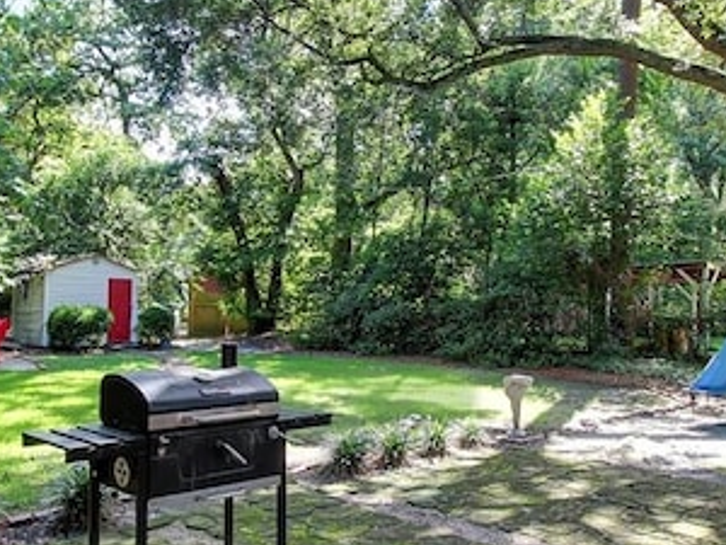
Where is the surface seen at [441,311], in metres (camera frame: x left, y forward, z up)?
(-1.72, 16.71, -0.86)

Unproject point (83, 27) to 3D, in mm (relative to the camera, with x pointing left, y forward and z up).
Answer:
(7071, 20567, 6163)

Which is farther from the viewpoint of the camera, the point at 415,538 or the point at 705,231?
the point at 705,231

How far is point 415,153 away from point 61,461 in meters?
13.7

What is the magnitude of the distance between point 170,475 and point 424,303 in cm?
1443

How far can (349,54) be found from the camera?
12151 millimetres

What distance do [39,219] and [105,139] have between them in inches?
176

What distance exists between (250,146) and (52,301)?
6.66 metres

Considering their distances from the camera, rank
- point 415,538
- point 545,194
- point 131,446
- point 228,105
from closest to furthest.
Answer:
point 131,446 < point 415,538 < point 545,194 < point 228,105

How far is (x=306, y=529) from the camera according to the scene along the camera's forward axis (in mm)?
4611

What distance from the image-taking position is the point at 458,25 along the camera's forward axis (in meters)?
12.1

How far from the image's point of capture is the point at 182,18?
37.1 feet

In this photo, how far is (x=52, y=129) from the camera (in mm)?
25009

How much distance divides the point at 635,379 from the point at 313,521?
921 centimetres

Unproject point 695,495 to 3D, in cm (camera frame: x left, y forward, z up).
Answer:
(-239, 540, -160)

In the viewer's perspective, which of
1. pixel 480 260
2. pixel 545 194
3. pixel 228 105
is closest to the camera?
pixel 545 194

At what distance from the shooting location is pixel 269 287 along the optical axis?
2255 centimetres

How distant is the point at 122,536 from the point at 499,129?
47.9ft

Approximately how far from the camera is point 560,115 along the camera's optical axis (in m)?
19.0

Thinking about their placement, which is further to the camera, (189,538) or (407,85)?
(407,85)

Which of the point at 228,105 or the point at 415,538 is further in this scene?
the point at 228,105

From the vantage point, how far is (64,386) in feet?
37.6
